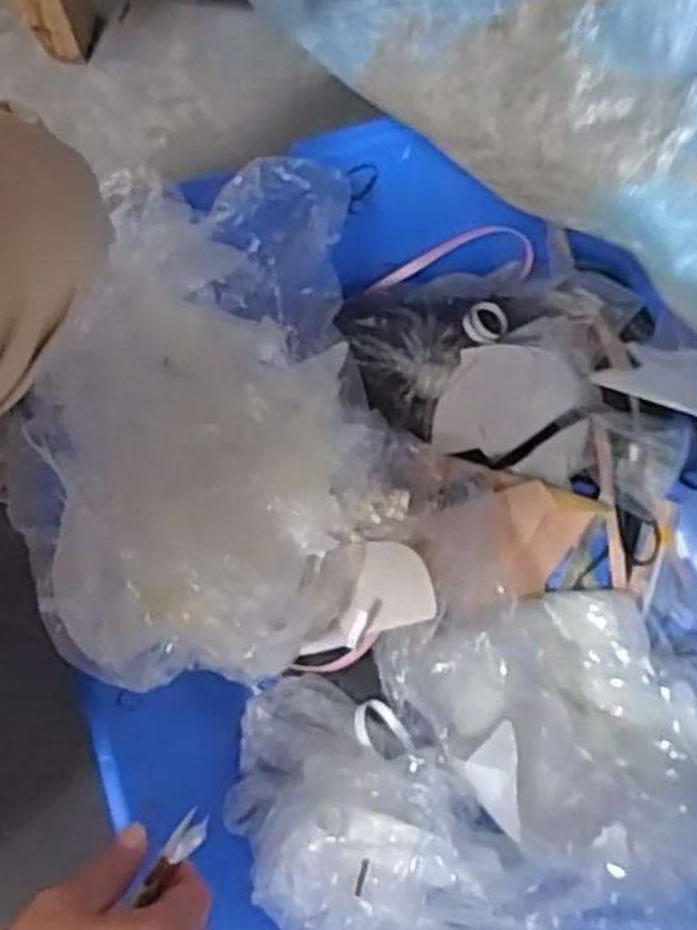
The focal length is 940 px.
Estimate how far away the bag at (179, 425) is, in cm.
61.8
